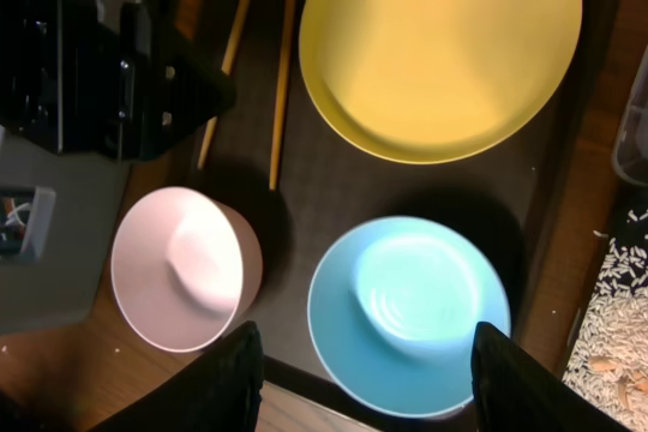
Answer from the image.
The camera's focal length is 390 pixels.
(1) If you cut the photo in half but wanted to keep the part of the white bowl at [186, 263], which half would you keep, left or right?
Solution: left
(2) Which way, left or right, should you tell someone standing in front of the camera and facing it to turn so the white bowl at [186, 263] is straight ahead?
Solution: right
